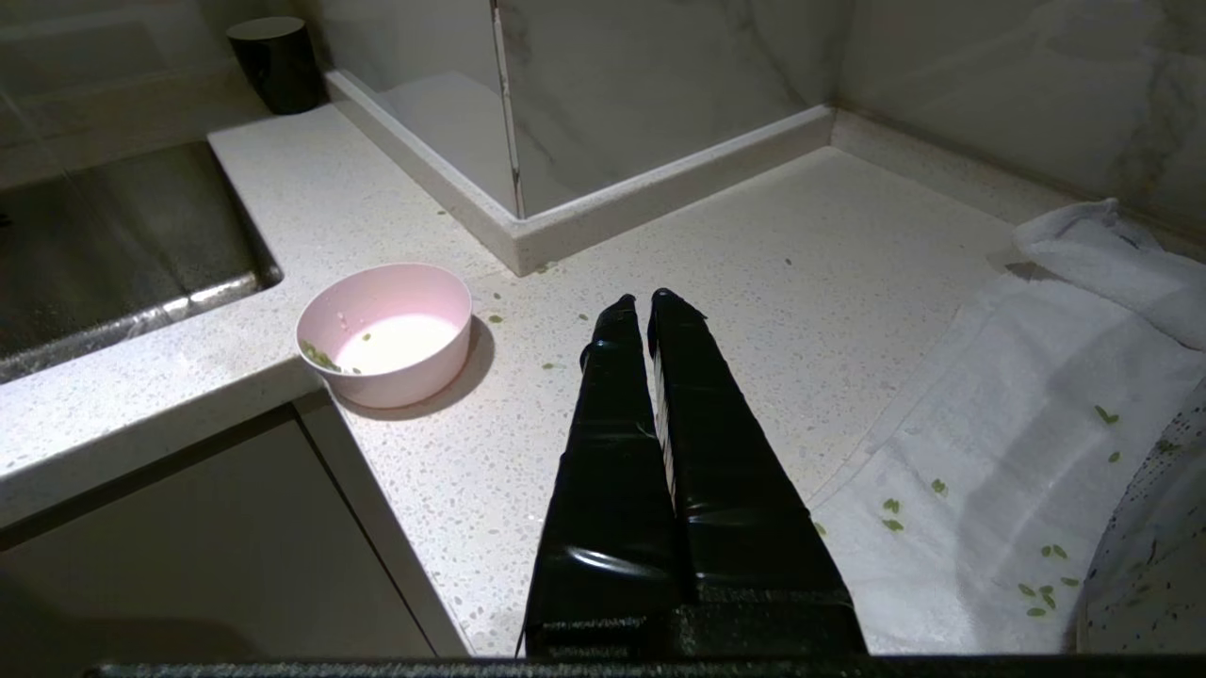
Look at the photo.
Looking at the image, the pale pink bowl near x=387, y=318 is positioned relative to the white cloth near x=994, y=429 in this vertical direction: up.
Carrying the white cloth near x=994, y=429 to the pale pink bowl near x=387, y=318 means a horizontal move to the left in the frame.
